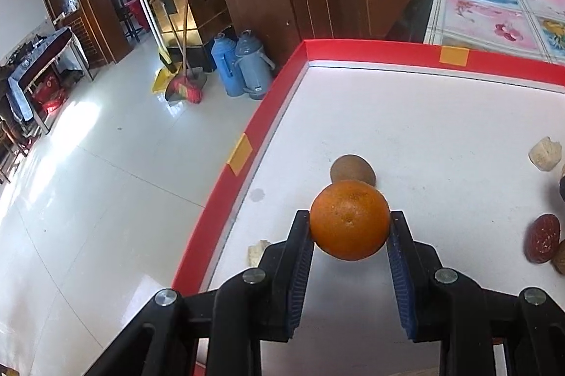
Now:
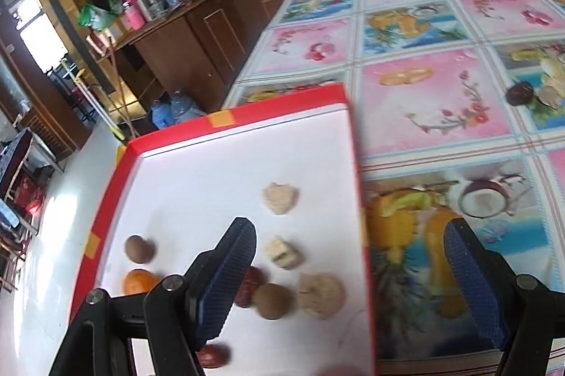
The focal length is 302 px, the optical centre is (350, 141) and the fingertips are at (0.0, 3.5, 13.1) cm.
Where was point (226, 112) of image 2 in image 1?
[460, 50]
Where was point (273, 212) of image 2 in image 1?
[538, 167]
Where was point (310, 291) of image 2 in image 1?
out of view
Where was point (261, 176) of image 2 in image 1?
[515, 129]
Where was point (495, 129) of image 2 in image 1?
out of view
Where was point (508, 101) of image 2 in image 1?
out of view
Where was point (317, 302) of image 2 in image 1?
out of view
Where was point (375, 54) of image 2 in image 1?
[564, 56]
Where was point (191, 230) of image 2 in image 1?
[440, 169]
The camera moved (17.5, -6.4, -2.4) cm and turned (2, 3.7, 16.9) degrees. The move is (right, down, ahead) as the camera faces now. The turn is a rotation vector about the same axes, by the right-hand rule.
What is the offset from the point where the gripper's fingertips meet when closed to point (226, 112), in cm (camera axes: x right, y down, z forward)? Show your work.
In image 1: (460, 50)
Lens distortion: too large to triangulate
Depth by eye ≈ 27.0 cm
Right of the camera ≈ -11.8 cm
Down from the camera ≈ -2.7 cm
Offset = (right, down, depth) - fingertips = (-11.8, -2.7, 27.0) - (0.0, 3.5, 13.1) = (-11.8, -6.2, 13.9) cm
If I closed now, would that point be between the fingertips? no
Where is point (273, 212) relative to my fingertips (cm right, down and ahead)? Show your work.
In image 1: (538, 167)
Lens distortion: too large to triangulate
Depth by eye ≈ 20.7 cm
Right of the camera ≈ -5.5 cm
Down from the camera ≈ 5.1 cm
Offset = (right, down, depth) - fingertips = (-5.5, 5.1, 20.7) - (0.0, 3.5, 13.1) = (-5.5, 1.6, 7.6) cm
If I closed now, would that point be between the fingertips? no
